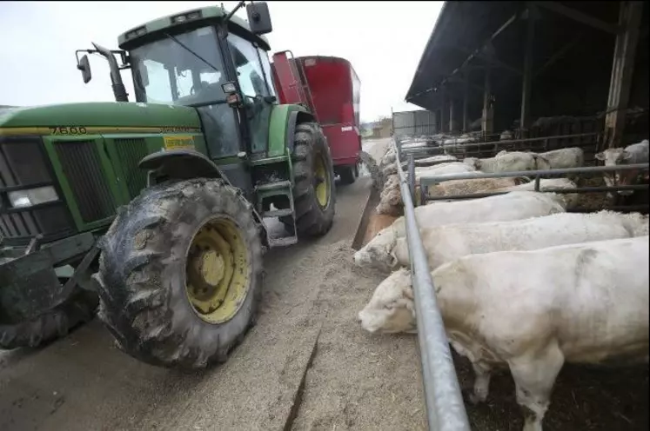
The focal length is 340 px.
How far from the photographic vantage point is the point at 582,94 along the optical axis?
8547mm

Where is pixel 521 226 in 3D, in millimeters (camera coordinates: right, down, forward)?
(1447, 80, 2504)

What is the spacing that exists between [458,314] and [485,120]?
745 cm

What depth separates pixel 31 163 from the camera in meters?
2.03

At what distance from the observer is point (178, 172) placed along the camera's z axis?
2734 millimetres

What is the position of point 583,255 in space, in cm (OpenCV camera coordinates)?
(92, 14, 121)

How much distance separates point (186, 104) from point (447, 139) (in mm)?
8507

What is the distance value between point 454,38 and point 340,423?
6.08 feet

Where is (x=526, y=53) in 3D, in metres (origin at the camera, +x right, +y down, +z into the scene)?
(0.81, -0.65, 1.37)

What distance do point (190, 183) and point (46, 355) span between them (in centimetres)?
182

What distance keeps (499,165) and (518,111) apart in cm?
471

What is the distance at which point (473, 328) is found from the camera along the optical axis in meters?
1.75

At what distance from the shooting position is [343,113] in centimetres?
775

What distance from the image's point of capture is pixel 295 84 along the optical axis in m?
5.93

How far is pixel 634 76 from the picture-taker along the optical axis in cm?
84

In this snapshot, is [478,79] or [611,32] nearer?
[611,32]

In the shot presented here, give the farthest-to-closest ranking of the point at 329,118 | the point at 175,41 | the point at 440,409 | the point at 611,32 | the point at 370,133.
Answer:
the point at 370,133
the point at 329,118
the point at 175,41
the point at 440,409
the point at 611,32

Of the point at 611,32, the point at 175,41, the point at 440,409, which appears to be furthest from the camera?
the point at 175,41

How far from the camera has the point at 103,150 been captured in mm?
2426

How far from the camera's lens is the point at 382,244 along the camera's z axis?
129 inches

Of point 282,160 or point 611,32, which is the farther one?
point 282,160

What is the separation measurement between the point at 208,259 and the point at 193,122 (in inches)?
63.0

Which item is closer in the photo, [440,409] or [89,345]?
[440,409]
